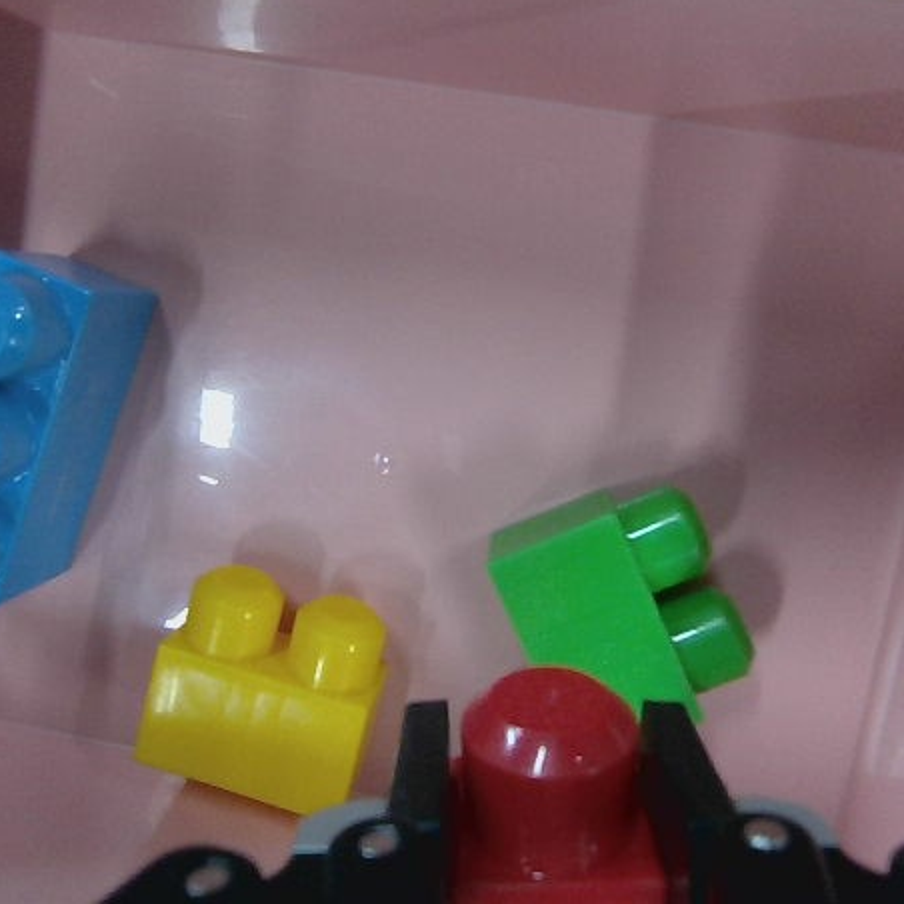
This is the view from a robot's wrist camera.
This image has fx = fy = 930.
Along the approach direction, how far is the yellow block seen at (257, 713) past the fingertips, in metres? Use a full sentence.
Measured along the approach axis, the fingertips are short of the yellow block seen at (257, 713) by 0.100 m.
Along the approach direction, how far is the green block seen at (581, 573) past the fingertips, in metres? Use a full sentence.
Measured along the approach axis, the fingertips are short of the green block seen at (581, 573) by 0.089 m.
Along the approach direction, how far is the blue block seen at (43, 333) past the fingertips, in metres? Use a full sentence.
Measured along the approach axis, the fingertips are short of the blue block seen at (43, 333) by 0.083 m.
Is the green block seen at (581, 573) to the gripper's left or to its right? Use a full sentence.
Horizontally, the green block seen at (581, 573) is offset from the gripper to the right.
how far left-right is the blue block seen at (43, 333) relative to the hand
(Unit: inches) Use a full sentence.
I need to move sideways to line up with the blue block seen at (43, 333), and the move is 4.8 in to the left.
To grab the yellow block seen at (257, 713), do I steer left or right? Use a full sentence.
Measured against the claw, the yellow block seen at (257, 713) lies left.
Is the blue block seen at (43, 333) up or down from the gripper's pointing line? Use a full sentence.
In gripper coordinates, pointing straight at the blue block seen at (43, 333) requires the gripper to move up.
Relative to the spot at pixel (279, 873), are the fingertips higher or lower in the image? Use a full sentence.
In the image, the fingertips appear higher than the spot at pixel (279, 873).
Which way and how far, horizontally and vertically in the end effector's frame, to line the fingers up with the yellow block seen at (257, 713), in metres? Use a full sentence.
The sideways and vertical offset from the gripper's axis to the yellow block seen at (257, 713) is 0.074 m to the left and 0.036 m down.
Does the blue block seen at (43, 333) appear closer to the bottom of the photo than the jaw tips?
No.
